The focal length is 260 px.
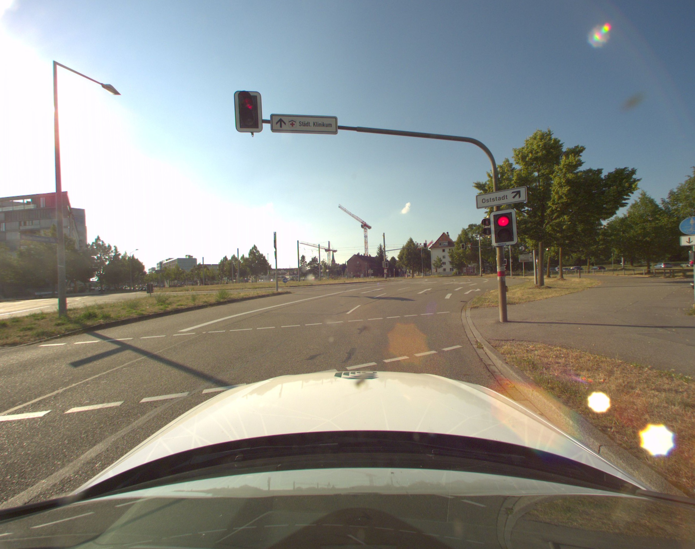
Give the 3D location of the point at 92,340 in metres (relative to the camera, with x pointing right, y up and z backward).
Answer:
(-6.64, -1.70, -6.65)

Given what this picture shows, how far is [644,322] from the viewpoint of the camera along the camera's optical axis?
6.24m

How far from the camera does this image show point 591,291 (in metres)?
13.5

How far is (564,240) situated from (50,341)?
3026 centimetres

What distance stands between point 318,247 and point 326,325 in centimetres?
5500

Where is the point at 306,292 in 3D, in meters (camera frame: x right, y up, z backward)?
(-3.84, -1.65, -21.86)

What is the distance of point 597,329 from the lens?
5.93 metres

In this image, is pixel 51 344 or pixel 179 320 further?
pixel 179 320

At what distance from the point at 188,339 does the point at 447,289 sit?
1833 cm

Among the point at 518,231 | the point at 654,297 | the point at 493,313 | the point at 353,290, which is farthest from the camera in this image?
the point at 353,290

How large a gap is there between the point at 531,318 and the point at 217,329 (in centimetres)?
922

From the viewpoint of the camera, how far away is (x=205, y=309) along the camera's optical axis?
12.4 m

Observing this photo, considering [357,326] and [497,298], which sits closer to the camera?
[357,326]

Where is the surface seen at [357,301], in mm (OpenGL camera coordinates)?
(273, -1571, -14591)

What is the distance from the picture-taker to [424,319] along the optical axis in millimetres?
8475

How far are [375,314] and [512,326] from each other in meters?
4.41

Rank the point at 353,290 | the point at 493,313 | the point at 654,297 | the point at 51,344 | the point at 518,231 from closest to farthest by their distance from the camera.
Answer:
the point at 51,344 → the point at 493,313 → the point at 654,297 → the point at 518,231 → the point at 353,290

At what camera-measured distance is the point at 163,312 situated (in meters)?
10.9

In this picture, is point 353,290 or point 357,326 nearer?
point 357,326

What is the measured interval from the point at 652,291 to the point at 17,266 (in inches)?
2788

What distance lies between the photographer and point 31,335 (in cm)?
718

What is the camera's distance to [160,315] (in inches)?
413

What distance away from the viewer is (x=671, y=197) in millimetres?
19089
